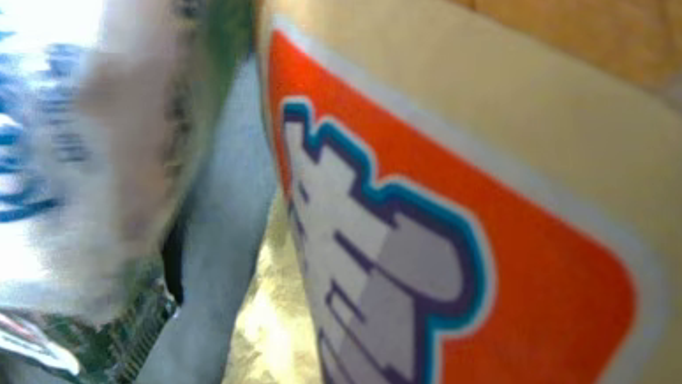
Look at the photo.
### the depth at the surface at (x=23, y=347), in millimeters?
~126 mm

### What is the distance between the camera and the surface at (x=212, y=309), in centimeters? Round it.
~14 cm

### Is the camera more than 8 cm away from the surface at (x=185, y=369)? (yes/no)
yes

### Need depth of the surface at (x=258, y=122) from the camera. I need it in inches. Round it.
~5 in

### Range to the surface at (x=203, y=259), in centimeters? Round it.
~14 cm

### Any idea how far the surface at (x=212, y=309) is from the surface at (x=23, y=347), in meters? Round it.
~0.04 m

